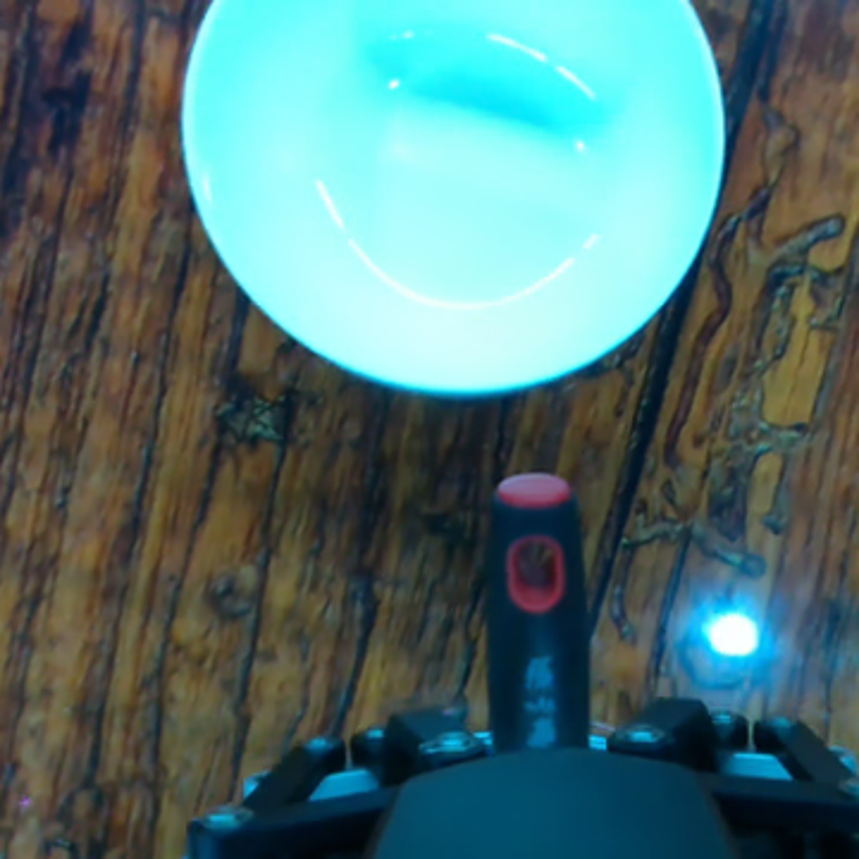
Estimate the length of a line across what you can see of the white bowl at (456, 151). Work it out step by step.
Physical size: about 15.0 cm
Edges: (194, 196), (714, 196)
Size in pixels = 714 - 194 = 520 px
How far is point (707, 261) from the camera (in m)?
0.393
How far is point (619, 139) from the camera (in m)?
0.363
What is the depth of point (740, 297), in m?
0.394
